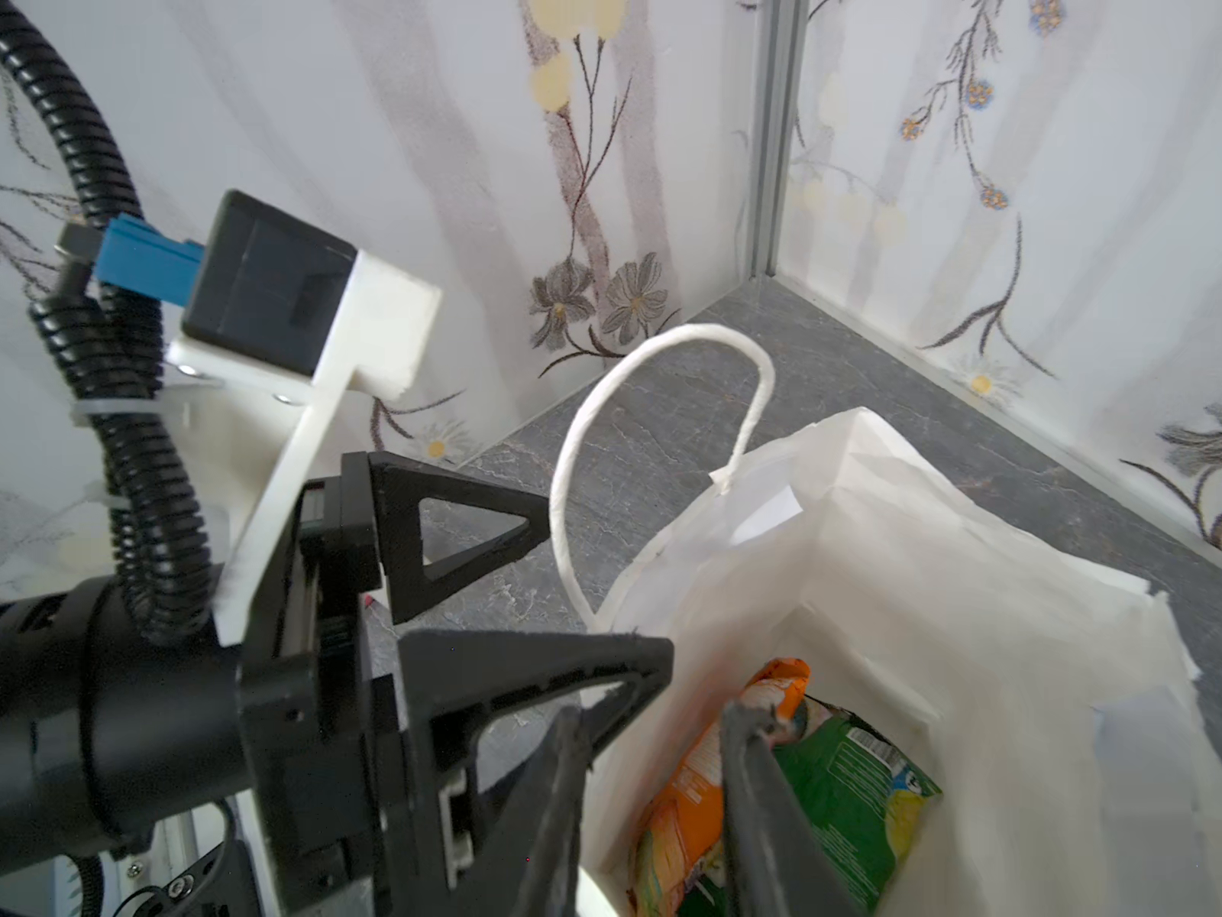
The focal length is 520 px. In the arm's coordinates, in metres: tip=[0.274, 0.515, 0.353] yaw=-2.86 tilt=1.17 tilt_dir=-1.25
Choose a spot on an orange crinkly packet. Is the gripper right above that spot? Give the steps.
Orange crinkly packet: at (688, 801)
Going straight down, the gripper lands at: (688, 845)
Offset right in the image ≈ 0.001 m
Offset up in the image ≈ 0.018 m
Image right, in the arm's axes = (cos(yaw), sin(yaw)) = (cos(-2.86), sin(-2.86)) = (-0.961, -0.278)
Image up, in the arm's axes = (-sin(yaw), cos(yaw)) = (0.278, -0.961)
Move = offset right × image right + offset up × image up = 0.001 × (-0.961, -0.278) + 0.018 × (0.278, -0.961) = (0.004, -0.018) m
Target = tip + move = (0.274, 0.515) + (0.004, -0.018) = (0.278, 0.497) m
Length of the move = √(0.004² + (-0.018)²) = 0.018 m
Lined up (within 0.02 m)? 0.018 < 0.02, so yes
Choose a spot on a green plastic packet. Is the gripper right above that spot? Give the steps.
Green plastic packet: at (860, 785)
Going straight down, the gripper lands at: (688, 845)
Offset right in the image ≈ 0.105 m
Offset up in the image ≈ 0.030 m
Image right, in the arm's axes = (cos(yaw), sin(yaw)) = (cos(-2.86), sin(-2.86)) = (-0.961, -0.278)
Image up, in the arm's axes = (-sin(yaw), cos(yaw)) = (0.278, -0.961)
Move = offset right × image right + offset up × image up = 0.105 × (-0.961, -0.278) + 0.030 × (0.278, -0.961) = (-0.093, -0.058) m
Target = tip + move = (0.274, 0.515) + (-0.093, -0.058) = (0.181, 0.457) m
Length of the move = √((-0.093)² + (-0.058)²) = 0.110 m
Lined up (within 0.02 m)? 0.110 ≥ 0.02, so no
